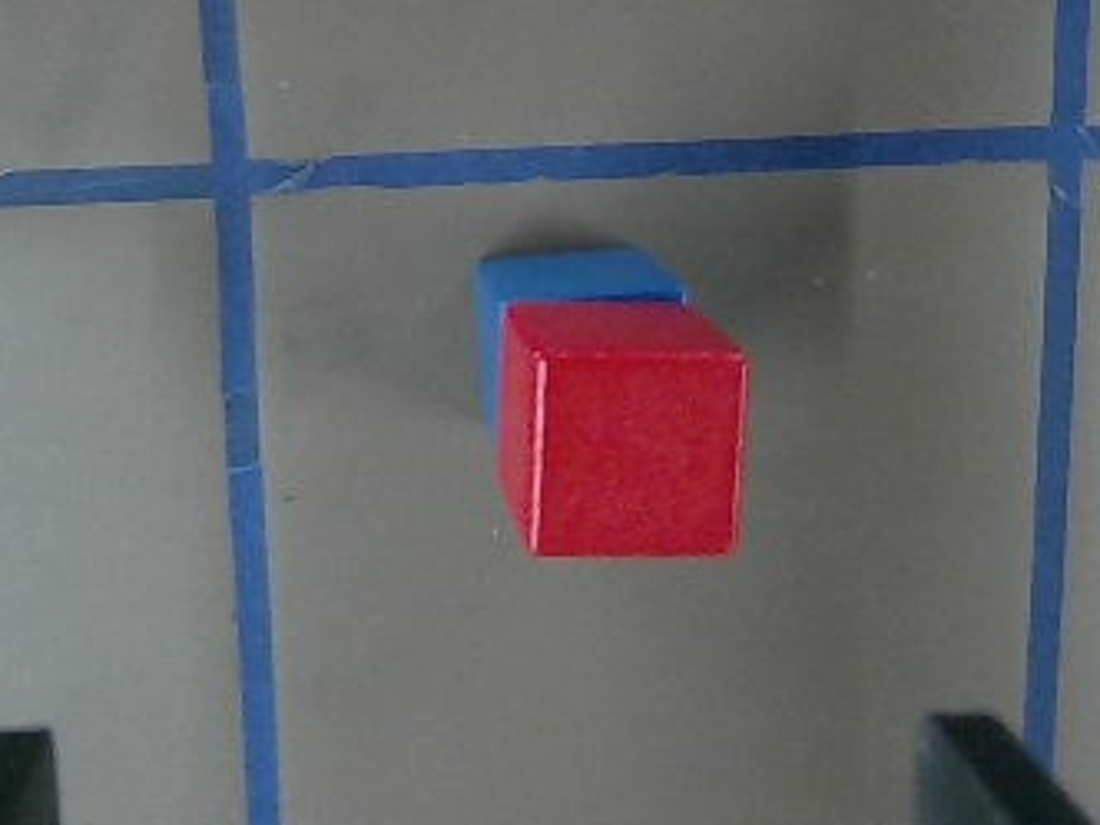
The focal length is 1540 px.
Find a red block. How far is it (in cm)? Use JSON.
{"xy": [627, 392], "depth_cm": 34.1}
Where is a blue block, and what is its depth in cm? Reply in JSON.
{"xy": [568, 276], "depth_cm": 41.1}
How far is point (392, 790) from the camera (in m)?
0.46
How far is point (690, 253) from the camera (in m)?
0.44
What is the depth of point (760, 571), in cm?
45.5
